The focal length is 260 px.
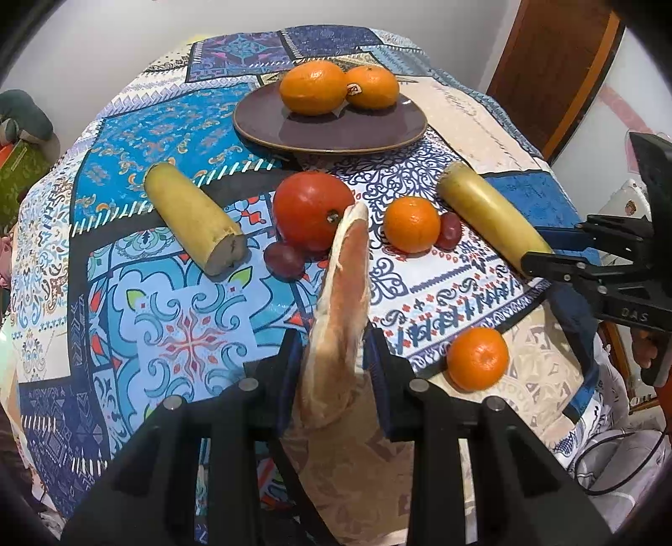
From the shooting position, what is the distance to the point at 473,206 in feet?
0.556

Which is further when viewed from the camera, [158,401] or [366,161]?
[366,161]

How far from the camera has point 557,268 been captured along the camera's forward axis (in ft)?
0.416

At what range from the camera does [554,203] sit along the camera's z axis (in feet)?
0.763

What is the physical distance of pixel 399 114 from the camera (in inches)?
9.52

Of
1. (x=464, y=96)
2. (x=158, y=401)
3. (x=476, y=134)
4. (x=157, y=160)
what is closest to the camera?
(x=158, y=401)

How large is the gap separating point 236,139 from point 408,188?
0.159m

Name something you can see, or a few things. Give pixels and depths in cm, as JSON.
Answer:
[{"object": "red tomato", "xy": [311, 208], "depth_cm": 13.3}, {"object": "bread roll", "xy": [342, 303], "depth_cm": 11.0}, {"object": "patterned tablecloth", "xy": [185, 336], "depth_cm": 12.3}, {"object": "dark red grape", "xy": [284, 261], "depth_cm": 14.2}, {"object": "dark purple plate", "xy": [311, 130], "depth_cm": 21.6}, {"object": "mandarin", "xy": [412, 225], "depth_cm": 14.7}]

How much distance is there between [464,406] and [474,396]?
0.215 feet

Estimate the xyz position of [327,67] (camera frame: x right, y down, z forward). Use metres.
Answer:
(-0.009, -0.197, 0.194)

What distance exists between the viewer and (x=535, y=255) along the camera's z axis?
14.1cm

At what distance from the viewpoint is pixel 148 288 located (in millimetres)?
132

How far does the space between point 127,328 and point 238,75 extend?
42.2 cm

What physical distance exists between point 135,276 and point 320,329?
0.134 metres

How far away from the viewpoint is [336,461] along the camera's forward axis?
0.096 meters

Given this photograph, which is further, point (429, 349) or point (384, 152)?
point (384, 152)

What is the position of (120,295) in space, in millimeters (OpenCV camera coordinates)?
(-145, 16, 127)

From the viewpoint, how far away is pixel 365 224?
0.135m
